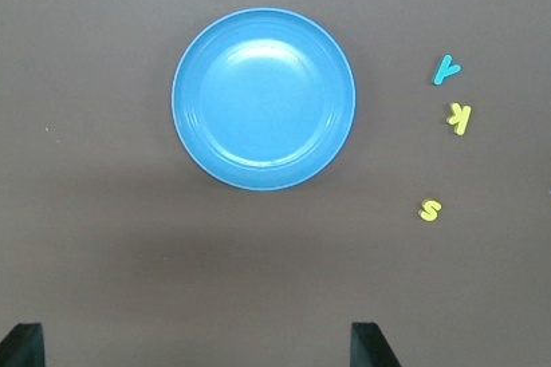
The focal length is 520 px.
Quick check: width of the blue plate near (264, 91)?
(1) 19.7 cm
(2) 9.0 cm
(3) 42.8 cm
1
